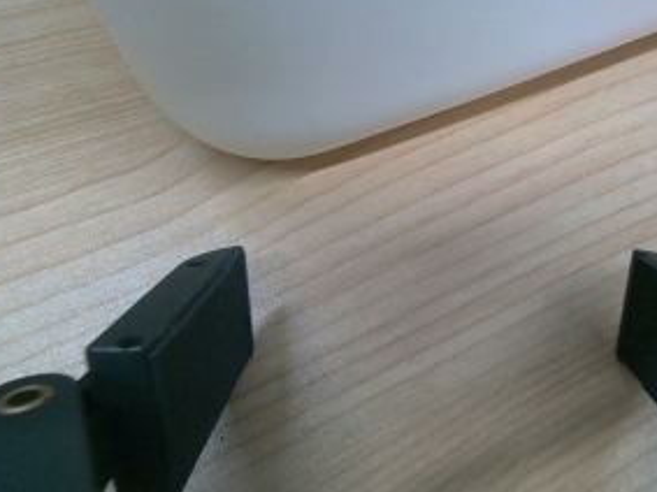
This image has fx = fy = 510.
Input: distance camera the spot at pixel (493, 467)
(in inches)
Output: Roughly 3.6 inches.
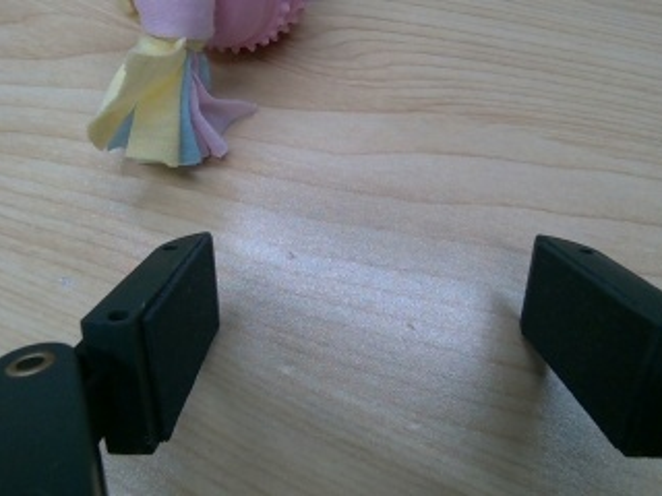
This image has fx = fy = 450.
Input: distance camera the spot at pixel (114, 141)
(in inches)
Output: Roughly 4.5 inches.
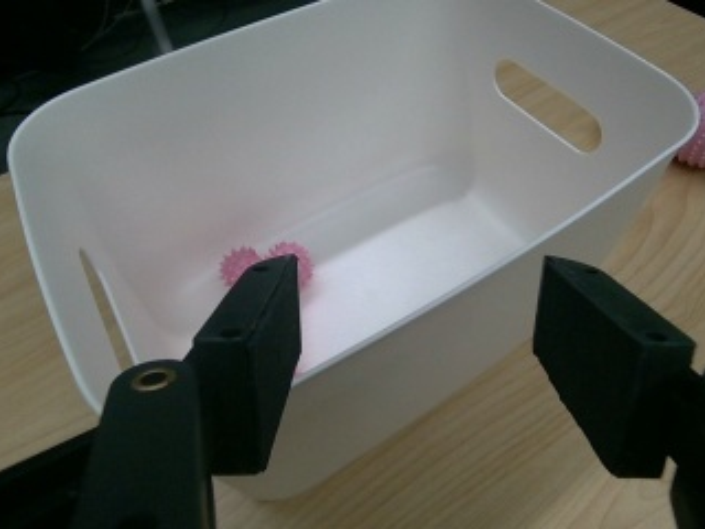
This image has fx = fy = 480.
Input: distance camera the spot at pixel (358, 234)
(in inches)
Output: Roughly 13.5 inches.
